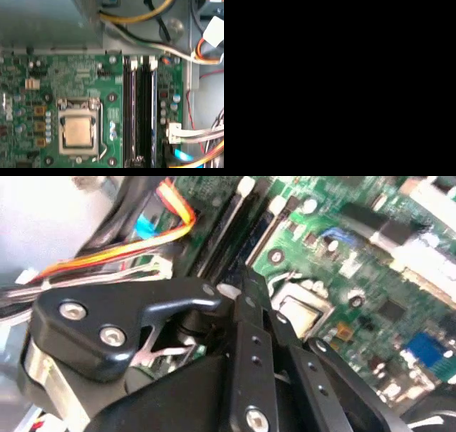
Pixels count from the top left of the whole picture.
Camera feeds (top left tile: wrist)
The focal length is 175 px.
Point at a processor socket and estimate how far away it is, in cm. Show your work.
Position in the image: (78, 131)
Endpoints: (77, 97), (79, 155)
Size in pixels = √((79 − 77)² + (155 − 97)²) = 58 px
Physical size ≈ 6.6 cm
Distance from the camera = focal length × physical size / size in pixels = 175 × 6.6 / 58 = 19.9 cm
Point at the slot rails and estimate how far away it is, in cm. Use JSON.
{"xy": [140, 110], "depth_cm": 19.5}
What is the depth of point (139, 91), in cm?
19.5
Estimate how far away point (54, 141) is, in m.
0.202
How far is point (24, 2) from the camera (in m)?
0.100
